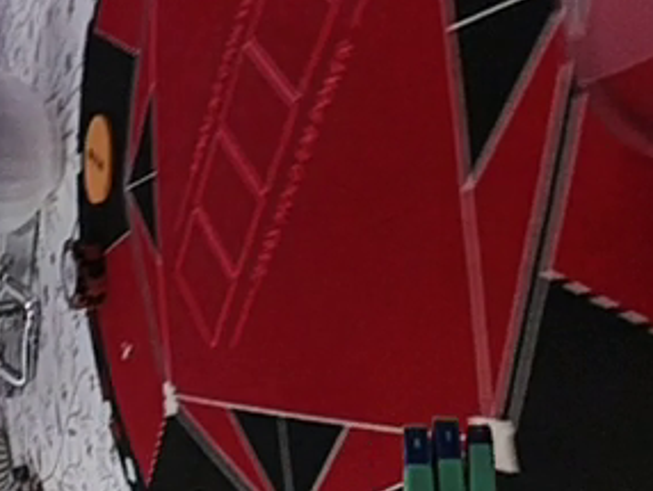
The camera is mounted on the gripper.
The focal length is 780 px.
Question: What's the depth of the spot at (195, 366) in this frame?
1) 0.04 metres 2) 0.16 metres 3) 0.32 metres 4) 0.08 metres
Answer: 3)

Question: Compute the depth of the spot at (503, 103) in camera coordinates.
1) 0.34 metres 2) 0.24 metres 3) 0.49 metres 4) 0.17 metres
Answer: 4)

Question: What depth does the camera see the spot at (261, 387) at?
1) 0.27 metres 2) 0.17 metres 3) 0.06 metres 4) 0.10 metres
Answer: 1)

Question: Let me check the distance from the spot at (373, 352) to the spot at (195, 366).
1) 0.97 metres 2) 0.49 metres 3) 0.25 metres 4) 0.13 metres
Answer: 4)

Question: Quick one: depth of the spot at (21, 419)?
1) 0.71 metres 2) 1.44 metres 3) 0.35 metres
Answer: 1)

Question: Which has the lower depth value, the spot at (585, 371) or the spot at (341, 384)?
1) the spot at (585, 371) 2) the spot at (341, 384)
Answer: 1)

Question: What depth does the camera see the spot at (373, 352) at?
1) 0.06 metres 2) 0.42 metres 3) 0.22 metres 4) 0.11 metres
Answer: 3)

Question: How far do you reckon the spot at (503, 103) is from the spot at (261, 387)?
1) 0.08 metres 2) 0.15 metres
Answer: 2)

